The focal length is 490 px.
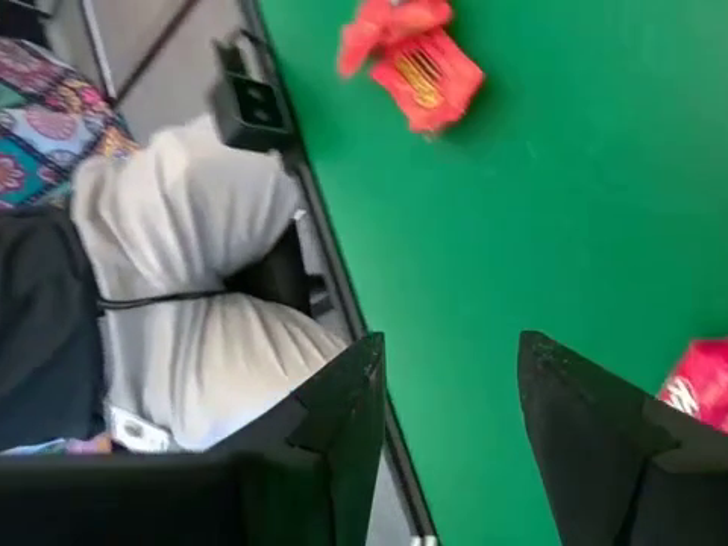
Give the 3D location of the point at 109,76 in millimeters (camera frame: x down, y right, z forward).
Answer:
(-913, -1173, 2367)

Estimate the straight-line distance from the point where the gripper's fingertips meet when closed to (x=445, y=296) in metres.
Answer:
0.19

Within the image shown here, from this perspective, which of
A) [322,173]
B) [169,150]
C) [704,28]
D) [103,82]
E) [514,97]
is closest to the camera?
[704,28]

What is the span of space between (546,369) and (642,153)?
7.37 inches

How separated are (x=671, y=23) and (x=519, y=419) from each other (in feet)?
0.70

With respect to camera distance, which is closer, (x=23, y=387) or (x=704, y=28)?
(x=704, y=28)

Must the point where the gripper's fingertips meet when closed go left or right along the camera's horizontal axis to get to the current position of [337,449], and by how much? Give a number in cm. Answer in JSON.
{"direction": "left", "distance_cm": 2.3}

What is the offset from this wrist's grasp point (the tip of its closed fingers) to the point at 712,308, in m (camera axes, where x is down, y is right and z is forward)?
(-0.002, 0.137, 0.099)

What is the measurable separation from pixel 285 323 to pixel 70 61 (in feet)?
8.24

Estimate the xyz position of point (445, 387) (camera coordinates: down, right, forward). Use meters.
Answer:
(0.071, 0.051, 0.302)

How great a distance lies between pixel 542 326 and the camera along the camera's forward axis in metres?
0.26

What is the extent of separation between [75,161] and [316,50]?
7.255ft

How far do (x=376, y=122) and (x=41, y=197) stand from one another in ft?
7.26

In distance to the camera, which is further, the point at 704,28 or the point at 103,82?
the point at 103,82

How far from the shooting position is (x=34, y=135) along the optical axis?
2.11 metres

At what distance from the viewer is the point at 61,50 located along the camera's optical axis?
260.7cm

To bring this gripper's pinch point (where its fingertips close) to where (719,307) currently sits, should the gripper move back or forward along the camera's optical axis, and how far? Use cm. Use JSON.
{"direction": "forward", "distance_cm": 9.7}

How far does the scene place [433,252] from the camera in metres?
0.30

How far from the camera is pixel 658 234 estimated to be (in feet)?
0.72

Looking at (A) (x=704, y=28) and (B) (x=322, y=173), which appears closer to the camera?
(A) (x=704, y=28)

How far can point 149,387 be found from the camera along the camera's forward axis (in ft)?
2.37

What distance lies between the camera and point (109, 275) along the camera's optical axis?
726 mm

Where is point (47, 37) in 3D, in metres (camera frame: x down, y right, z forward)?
(-1.200, -1.600, 2.618)

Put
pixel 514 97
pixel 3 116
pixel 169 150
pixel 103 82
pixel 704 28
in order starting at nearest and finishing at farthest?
pixel 704 28
pixel 514 97
pixel 169 150
pixel 3 116
pixel 103 82

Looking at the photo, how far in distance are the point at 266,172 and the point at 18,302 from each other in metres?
0.39

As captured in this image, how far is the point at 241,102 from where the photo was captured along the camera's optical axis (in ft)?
1.13

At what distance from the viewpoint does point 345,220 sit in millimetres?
349
